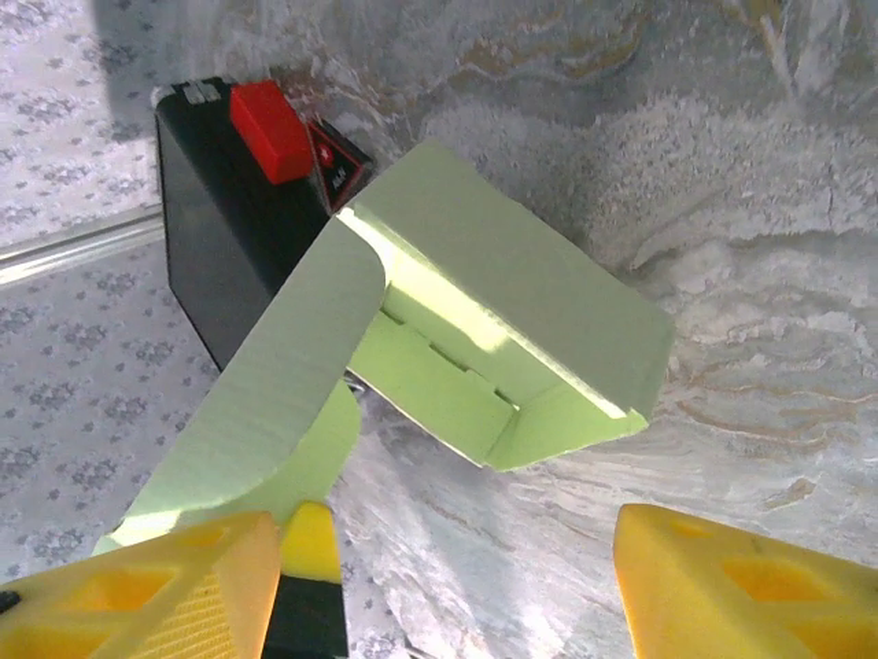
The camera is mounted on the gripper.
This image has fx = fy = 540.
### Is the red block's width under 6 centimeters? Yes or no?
Yes.

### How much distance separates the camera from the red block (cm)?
34.5 centimeters.

